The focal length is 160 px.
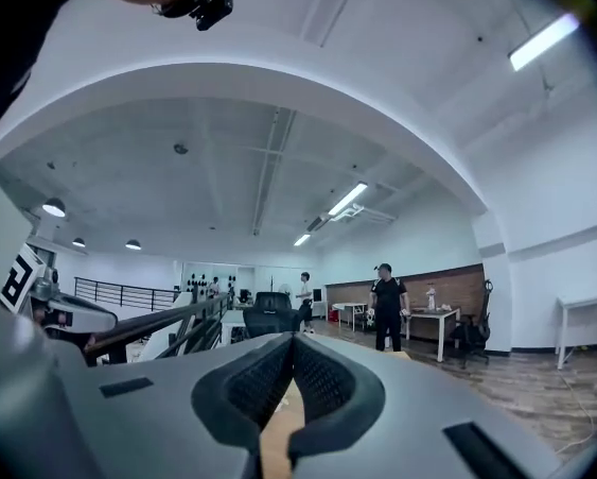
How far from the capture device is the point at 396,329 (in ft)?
6.29

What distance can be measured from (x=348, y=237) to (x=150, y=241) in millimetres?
7106

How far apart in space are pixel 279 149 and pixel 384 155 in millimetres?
1765

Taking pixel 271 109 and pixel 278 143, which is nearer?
pixel 271 109

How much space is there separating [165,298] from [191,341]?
235.8cm

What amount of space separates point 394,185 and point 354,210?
1042mm

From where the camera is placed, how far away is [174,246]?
4899 millimetres

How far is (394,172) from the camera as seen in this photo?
2686 mm

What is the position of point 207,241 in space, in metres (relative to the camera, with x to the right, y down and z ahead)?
(-3.283, 0.033, 5.319)

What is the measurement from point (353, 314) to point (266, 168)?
13.451 feet

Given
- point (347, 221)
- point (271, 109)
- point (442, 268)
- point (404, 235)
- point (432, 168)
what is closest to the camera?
point (432, 168)

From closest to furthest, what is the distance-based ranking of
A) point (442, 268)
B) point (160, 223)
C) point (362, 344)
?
point (442, 268) → point (362, 344) → point (160, 223)

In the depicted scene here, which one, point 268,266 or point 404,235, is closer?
point 404,235

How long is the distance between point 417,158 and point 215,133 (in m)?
2.77

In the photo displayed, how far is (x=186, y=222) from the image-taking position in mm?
5208

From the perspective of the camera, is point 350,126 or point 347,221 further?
point 347,221

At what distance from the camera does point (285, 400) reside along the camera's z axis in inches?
15.92

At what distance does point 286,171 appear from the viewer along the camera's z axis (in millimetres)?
3011

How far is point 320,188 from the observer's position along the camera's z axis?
3.48m

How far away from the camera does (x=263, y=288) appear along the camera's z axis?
212.31 inches

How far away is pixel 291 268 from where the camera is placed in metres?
5.85

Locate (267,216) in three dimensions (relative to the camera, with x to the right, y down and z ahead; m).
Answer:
(-0.913, -0.701, 4.715)

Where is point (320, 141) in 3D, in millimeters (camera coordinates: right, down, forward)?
(356, -1574, 2386)
